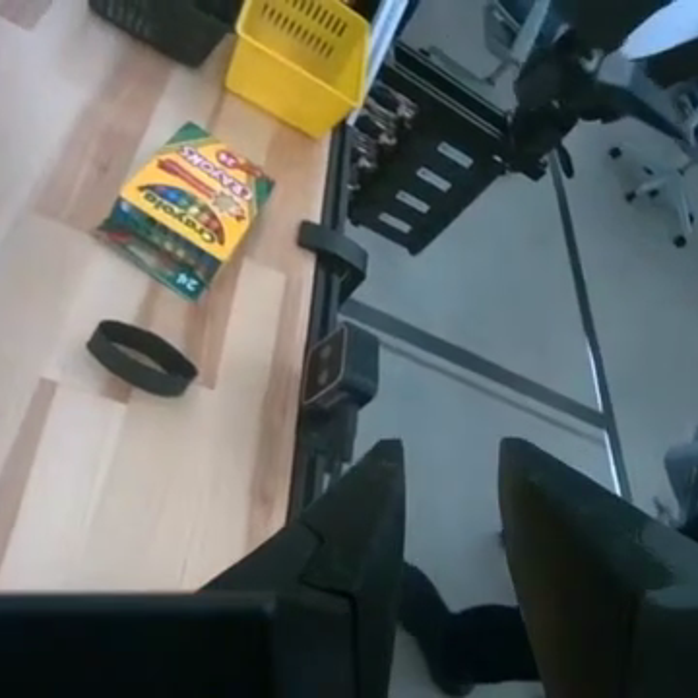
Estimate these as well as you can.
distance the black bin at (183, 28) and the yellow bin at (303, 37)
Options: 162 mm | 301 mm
162 mm
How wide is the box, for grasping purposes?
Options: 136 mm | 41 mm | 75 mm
75 mm
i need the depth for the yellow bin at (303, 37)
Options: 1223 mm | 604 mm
604 mm
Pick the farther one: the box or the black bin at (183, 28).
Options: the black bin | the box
the black bin
